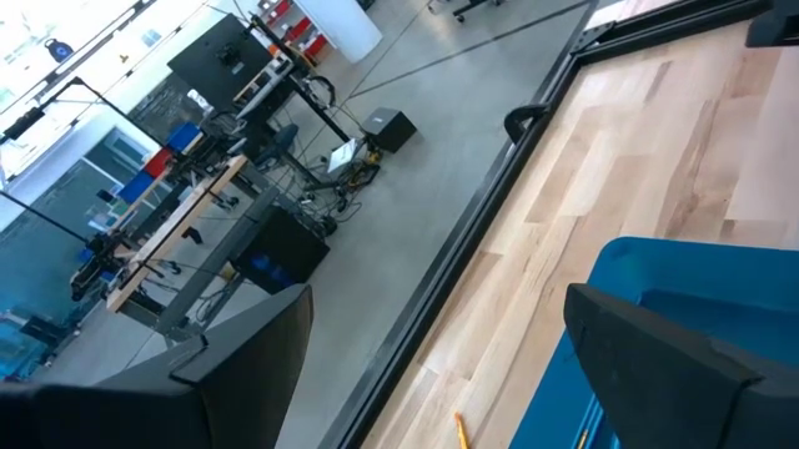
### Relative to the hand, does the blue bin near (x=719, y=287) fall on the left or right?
right

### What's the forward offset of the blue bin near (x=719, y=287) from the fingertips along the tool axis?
about 19 centimeters

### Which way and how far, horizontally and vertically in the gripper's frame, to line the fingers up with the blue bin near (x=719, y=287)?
right by 24 centimeters / down by 10 centimeters

